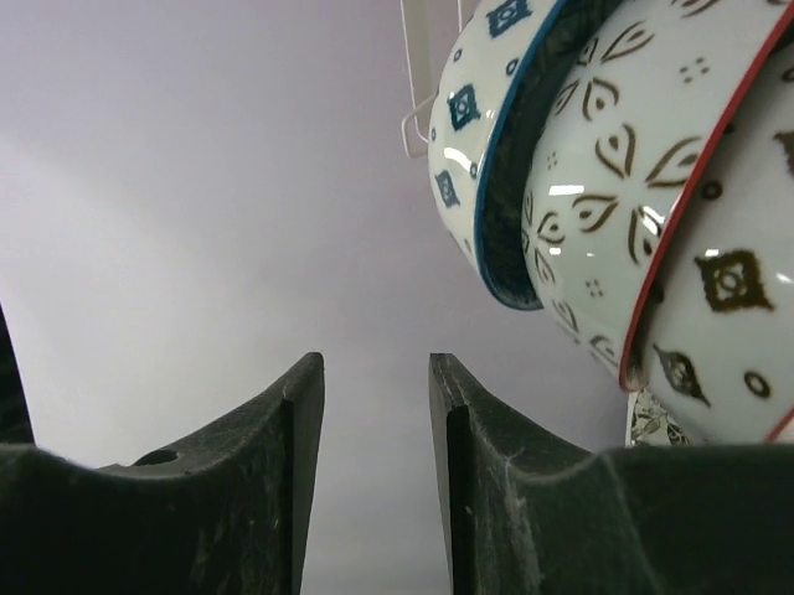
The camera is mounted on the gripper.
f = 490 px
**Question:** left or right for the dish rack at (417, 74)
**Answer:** Right

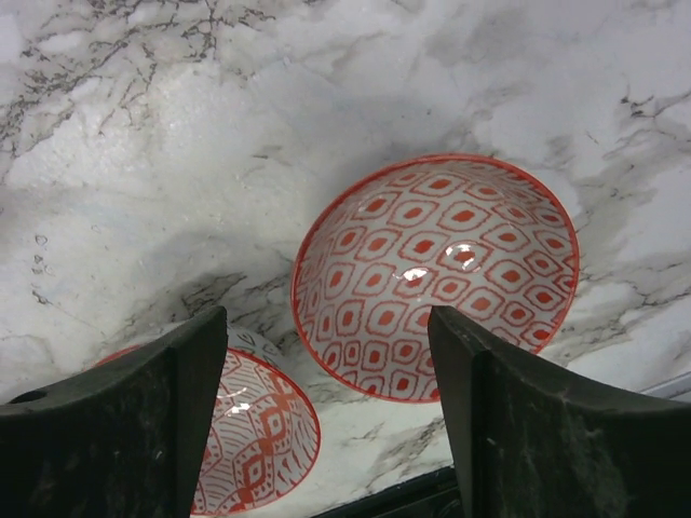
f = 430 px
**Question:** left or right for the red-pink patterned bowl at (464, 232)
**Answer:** Right

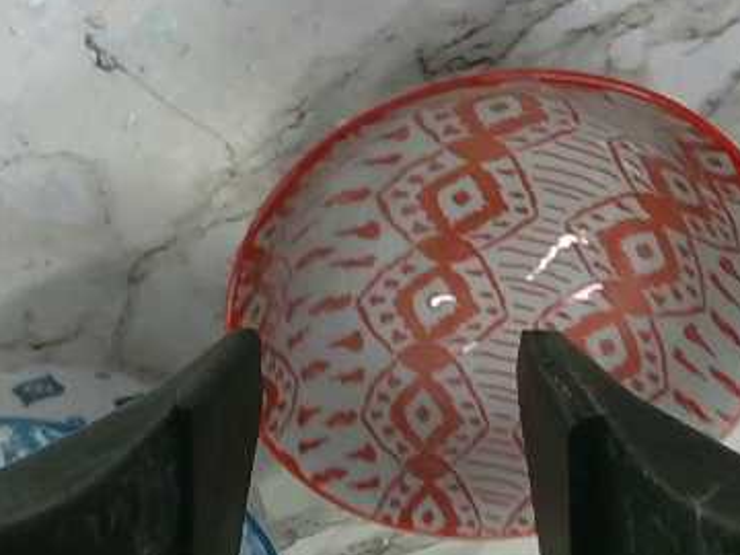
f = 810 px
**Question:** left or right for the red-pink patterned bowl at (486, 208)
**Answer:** Right

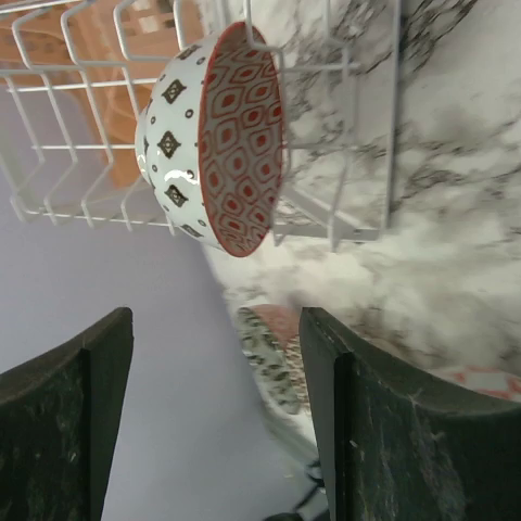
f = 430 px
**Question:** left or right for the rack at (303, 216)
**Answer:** Right

